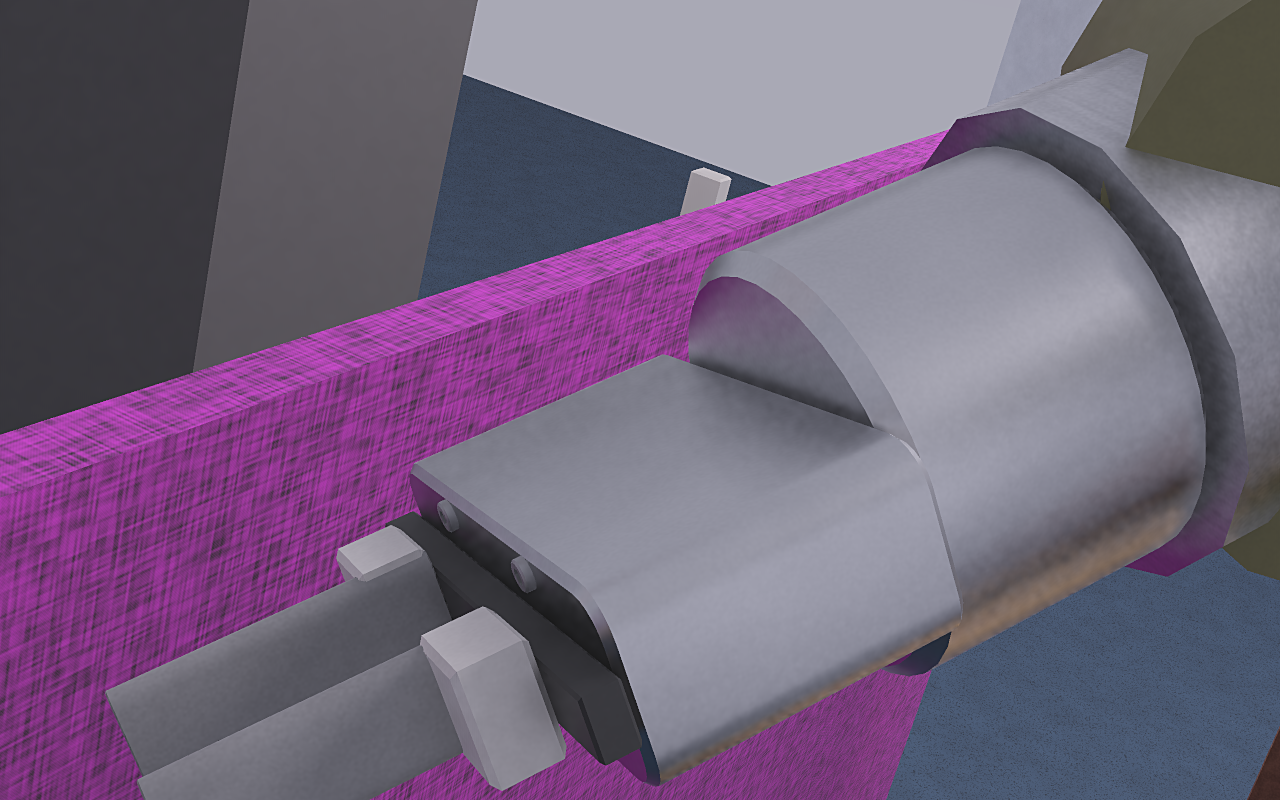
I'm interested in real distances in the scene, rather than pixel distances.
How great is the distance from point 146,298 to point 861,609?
1591mm

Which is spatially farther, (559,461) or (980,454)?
(559,461)

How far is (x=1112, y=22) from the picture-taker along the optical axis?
323 millimetres

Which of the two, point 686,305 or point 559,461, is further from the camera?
point 686,305

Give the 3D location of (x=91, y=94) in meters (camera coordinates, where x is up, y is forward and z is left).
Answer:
(0.304, 1.685, 0.545)

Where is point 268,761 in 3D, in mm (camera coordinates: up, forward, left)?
(-46, 215, 47)

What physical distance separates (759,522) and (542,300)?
301mm

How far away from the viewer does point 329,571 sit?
0.455 meters

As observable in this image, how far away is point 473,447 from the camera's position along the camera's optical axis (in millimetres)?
274

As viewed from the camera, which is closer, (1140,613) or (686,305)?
(686,305)

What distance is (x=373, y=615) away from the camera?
0.832ft

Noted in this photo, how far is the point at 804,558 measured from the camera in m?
0.215

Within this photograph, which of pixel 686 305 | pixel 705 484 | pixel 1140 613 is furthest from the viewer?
pixel 1140 613

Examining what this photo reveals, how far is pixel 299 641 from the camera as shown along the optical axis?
25.0 centimetres

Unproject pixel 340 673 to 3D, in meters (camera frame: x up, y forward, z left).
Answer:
(-0.041, 0.253, 0.045)

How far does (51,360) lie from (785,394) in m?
1.673

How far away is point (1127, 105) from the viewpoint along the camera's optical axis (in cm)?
25.8

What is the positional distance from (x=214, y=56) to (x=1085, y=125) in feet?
4.785

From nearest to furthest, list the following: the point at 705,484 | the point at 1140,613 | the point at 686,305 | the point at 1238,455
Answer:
the point at 705,484 → the point at 1238,455 → the point at 686,305 → the point at 1140,613

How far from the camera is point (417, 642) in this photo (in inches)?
10.12

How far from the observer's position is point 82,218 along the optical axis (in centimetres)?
172.9

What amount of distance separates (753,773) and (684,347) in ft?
1.487
